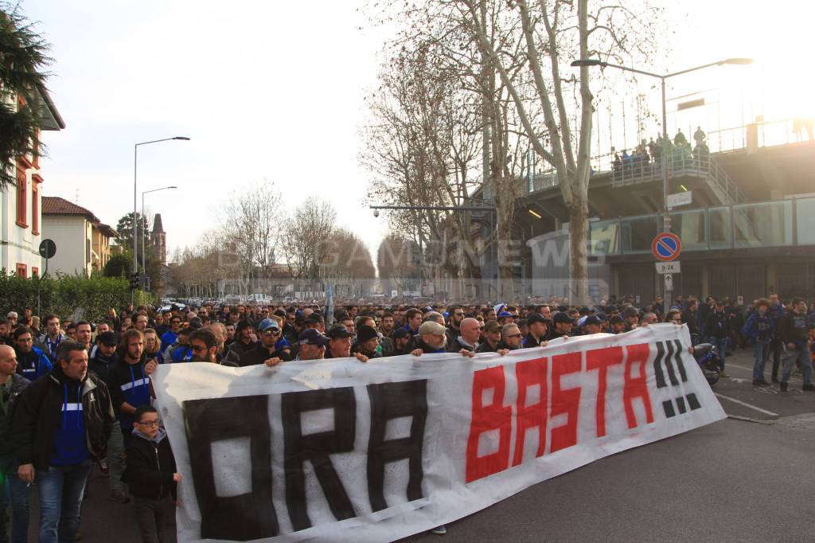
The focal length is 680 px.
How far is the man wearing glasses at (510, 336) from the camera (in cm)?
714.8
